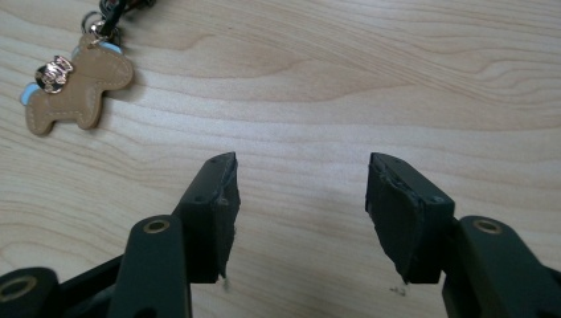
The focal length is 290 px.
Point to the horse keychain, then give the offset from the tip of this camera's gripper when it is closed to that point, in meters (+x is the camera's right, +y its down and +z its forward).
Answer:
(85, 84), offset (-0.104, -0.043, 0.027)

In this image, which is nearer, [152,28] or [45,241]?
[45,241]

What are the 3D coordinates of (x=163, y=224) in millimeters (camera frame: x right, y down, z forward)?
(-28, 16, 68)

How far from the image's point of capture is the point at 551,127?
14.3 cm

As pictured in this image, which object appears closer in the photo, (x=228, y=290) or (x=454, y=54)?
(x=228, y=290)

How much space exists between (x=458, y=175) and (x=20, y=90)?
8.74 inches

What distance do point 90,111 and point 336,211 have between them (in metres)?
0.127

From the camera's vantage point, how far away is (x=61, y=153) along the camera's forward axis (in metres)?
0.138

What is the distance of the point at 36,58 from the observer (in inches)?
5.87

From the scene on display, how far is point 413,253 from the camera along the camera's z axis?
0.072m

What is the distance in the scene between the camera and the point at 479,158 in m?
0.140

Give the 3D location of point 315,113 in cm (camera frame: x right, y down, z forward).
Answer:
(1.8, -2.3, 14.4)

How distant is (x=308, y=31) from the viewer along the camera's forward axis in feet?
0.504

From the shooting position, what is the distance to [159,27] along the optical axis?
154mm

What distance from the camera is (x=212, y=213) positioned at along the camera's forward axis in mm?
70

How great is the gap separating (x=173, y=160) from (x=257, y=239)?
0.054 metres
